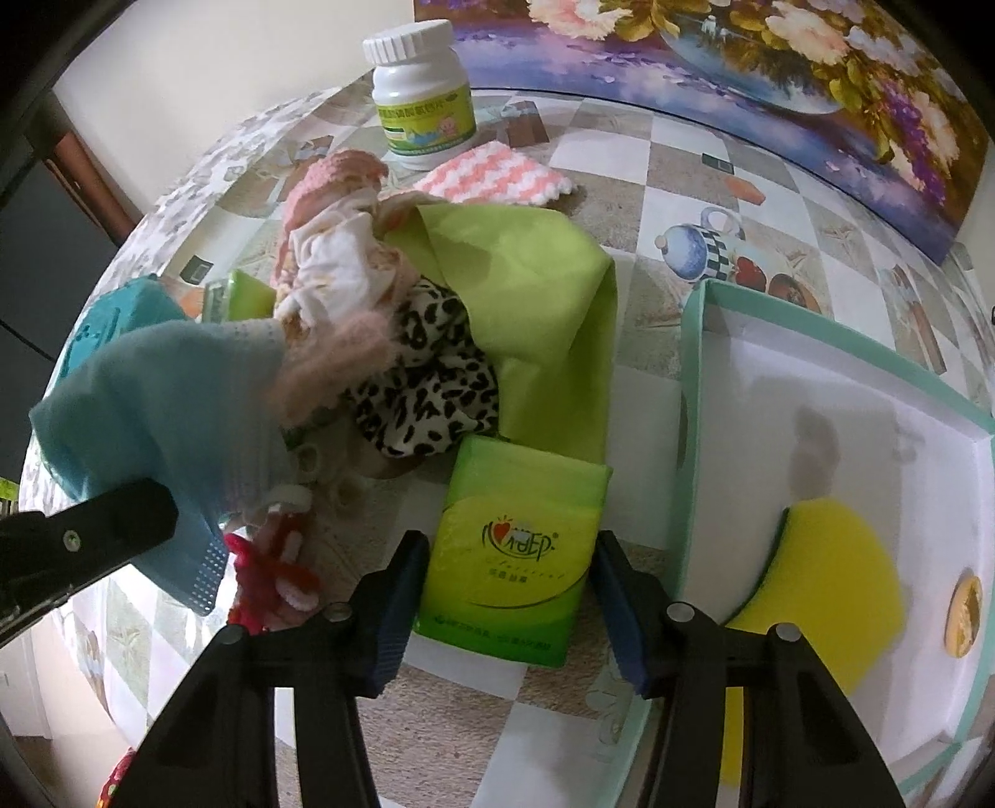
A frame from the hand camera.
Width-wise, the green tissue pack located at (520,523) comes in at 4.4 cm.
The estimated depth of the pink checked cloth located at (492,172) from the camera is 17.4 cm.
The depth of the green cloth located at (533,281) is 11.4 cm.
